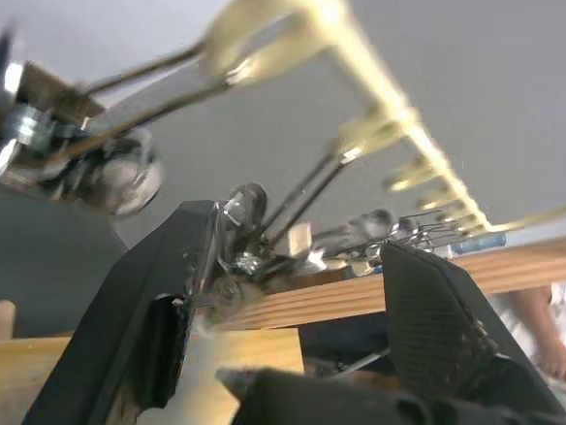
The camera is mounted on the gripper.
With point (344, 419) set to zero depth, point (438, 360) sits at 2.9 cm.
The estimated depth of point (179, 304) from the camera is 6.4 cm.
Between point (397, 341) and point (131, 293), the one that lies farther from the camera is point (397, 341).
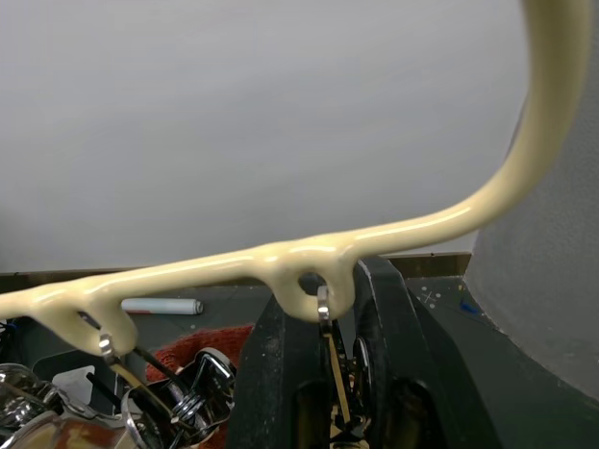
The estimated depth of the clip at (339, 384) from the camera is 7.0 cm.
